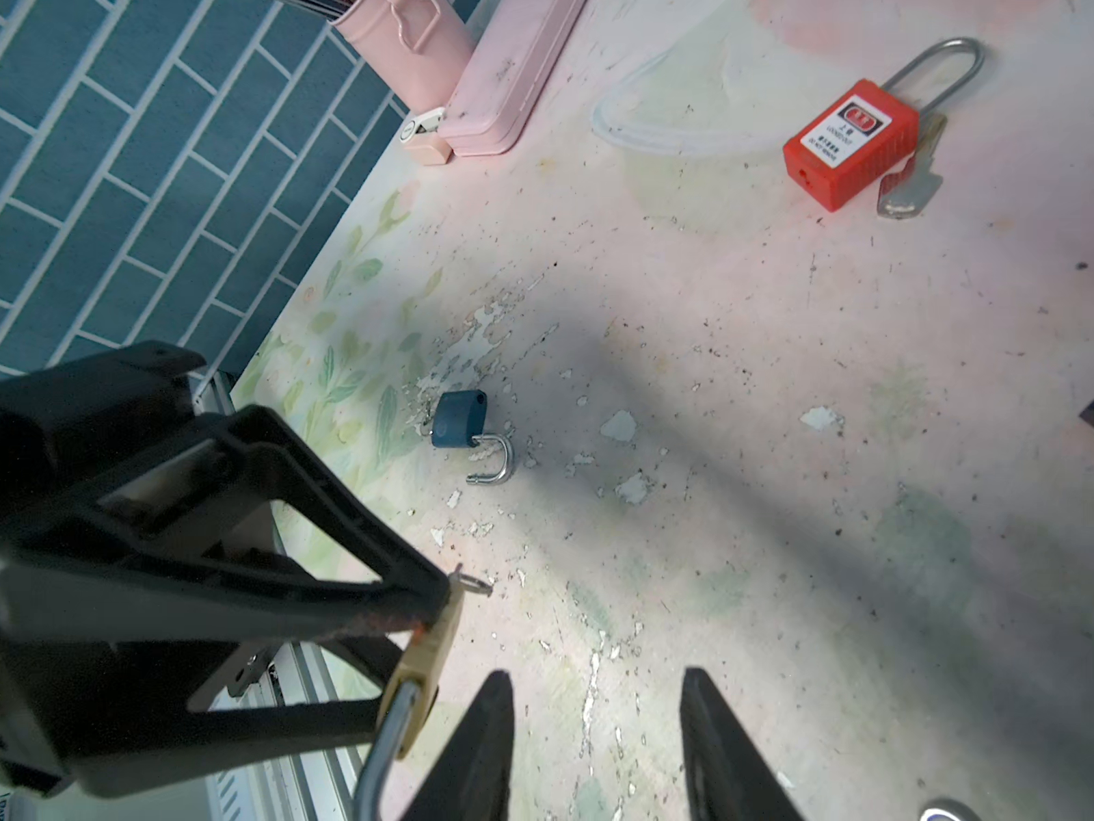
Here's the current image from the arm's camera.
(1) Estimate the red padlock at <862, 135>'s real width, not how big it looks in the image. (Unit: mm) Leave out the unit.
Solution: 41
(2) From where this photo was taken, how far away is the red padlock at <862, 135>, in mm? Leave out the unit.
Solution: 218
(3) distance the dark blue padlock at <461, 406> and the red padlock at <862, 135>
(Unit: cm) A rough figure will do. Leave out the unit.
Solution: 26
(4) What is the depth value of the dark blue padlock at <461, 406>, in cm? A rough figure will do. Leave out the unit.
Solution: 31
